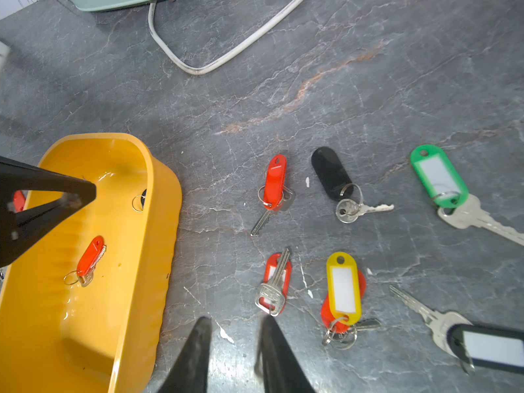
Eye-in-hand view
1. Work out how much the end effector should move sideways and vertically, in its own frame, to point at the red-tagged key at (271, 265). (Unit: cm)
right by 3cm / down by 5cm
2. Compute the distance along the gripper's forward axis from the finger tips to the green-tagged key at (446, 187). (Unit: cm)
9cm
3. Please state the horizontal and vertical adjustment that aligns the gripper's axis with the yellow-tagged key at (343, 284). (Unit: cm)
right by 8cm / down by 5cm
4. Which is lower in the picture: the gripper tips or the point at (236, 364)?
the point at (236, 364)
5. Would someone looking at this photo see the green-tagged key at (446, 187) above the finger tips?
yes
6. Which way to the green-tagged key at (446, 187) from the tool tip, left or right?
right
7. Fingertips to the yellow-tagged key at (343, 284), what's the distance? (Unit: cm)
11cm
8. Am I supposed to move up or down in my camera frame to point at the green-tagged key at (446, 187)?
up
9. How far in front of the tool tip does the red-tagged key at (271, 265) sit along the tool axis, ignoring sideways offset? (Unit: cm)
9cm
